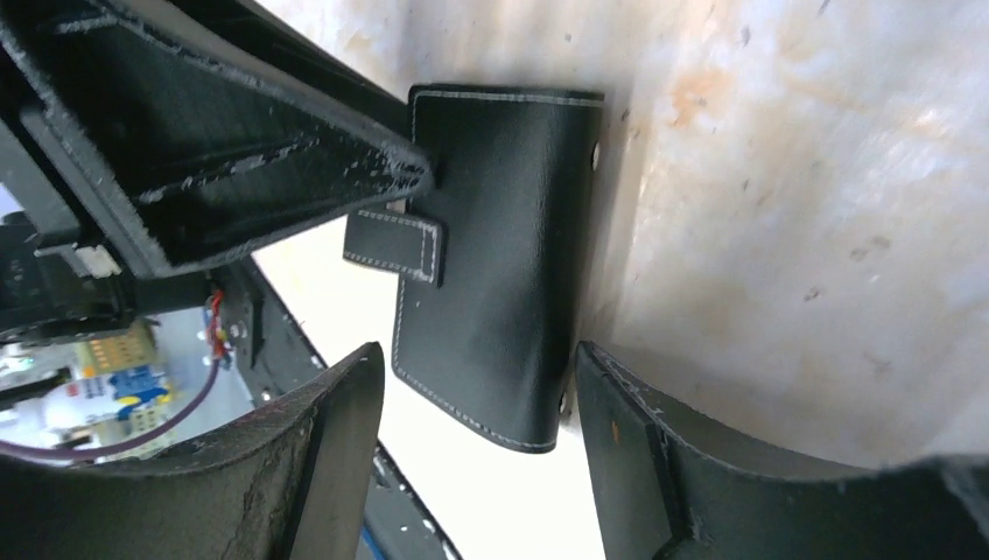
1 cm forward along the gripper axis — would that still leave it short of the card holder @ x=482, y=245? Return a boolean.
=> True
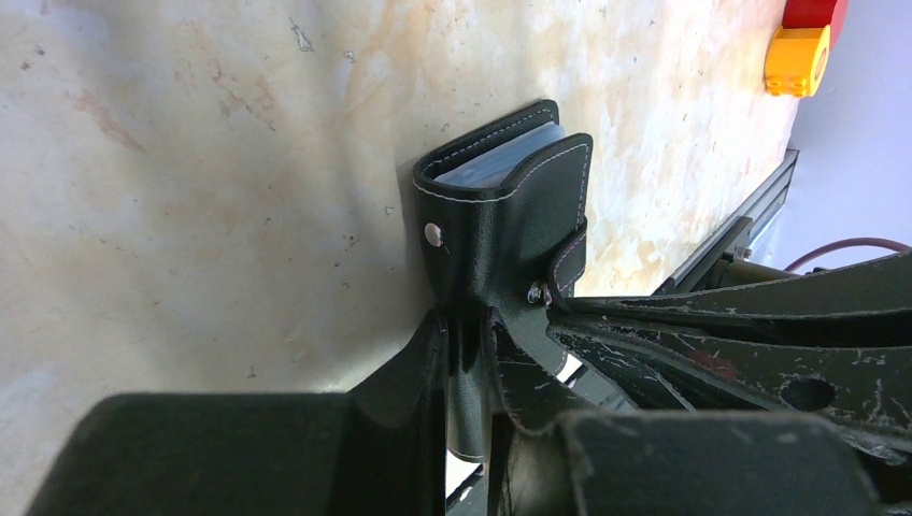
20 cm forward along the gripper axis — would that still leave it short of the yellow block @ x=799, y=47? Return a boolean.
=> True
